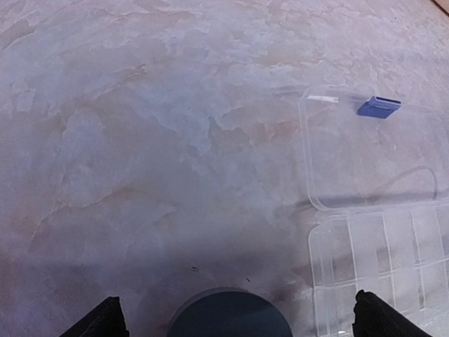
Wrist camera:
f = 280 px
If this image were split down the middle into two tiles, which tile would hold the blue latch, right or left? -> right
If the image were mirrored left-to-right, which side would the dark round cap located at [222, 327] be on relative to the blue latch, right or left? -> right
